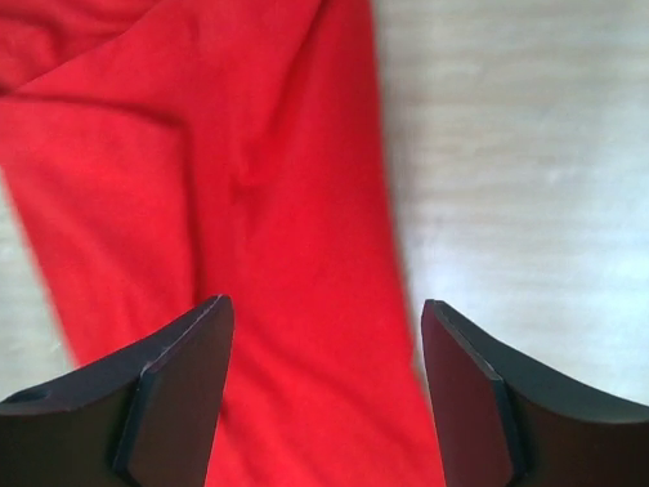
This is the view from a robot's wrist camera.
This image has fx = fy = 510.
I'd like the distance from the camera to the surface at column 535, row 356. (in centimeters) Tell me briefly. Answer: The surface at column 535, row 356 sits 25.0 centimeters from the camera.
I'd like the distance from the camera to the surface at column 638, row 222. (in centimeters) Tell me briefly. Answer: The surface at column 638, row 222 sits 22.0 centimeters from the camera.
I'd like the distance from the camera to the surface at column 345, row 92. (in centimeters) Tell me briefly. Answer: The surface at column 345, row 92 sits 24.3 centimeters from the camera.
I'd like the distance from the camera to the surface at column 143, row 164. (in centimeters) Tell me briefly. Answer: The surface at column 143, row 164 sits 28.6 centimeters from the camera.
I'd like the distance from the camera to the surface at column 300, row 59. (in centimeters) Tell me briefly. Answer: The surface at column 300, row 59 sits 24.5 centimeters from the camera.
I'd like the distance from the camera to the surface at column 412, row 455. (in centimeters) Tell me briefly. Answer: The surface at column 412, row 455 sits 28.5 centimeters from the camera.
